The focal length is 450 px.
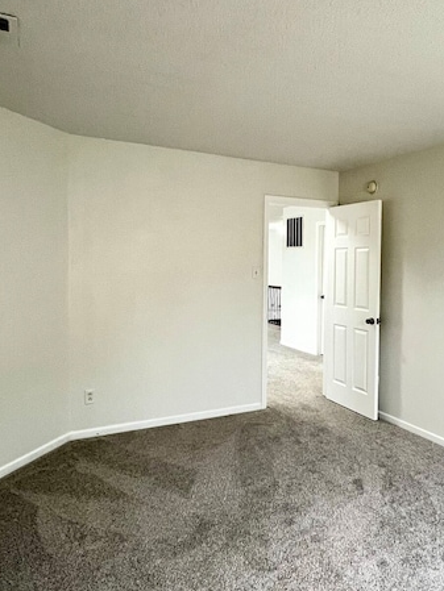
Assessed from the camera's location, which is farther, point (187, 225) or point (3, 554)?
point (187, 225)

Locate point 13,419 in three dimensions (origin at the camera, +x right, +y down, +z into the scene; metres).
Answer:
(-1.41, 0.84, 3.36)

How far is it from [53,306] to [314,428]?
2.42 m

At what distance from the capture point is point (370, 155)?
390cm

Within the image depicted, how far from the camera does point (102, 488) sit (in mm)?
3057

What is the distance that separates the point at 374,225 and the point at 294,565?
112 inches

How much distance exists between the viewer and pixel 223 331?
434cm

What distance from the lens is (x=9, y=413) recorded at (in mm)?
3319

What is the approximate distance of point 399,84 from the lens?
91.8 inches

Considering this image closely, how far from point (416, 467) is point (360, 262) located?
1.89 meters

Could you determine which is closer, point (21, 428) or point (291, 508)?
point (291, 508)

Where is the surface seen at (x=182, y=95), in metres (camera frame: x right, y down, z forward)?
(-0.22, -1.20, 2.67)

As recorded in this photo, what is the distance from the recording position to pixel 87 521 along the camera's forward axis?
269 cm

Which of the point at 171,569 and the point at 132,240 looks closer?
the point at 171,569

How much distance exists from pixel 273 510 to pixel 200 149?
114 inches

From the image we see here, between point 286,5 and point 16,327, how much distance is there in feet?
8.75

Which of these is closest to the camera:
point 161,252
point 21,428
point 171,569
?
point 171,569

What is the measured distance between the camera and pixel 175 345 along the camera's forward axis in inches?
164

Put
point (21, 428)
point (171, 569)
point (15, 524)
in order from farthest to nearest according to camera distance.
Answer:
point (21, 428)
point (15, 524)
point (171, 569)

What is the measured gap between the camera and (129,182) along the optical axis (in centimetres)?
391

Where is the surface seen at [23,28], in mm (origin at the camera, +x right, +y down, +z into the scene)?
(-846, -1166, 2008)

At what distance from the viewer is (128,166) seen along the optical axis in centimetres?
388

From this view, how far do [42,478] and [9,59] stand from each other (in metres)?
2.56
